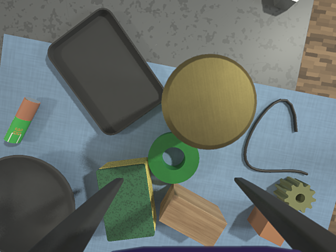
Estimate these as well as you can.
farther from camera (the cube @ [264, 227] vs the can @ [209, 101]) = The cube
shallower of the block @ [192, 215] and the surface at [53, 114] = The block @ [192, 215]
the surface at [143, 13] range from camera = 21.6 cm
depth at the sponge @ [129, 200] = 19.6 cm
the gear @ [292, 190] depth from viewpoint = 20.9 cm
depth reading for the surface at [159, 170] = 21.2 cm
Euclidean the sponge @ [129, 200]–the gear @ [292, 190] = 21.7 cm
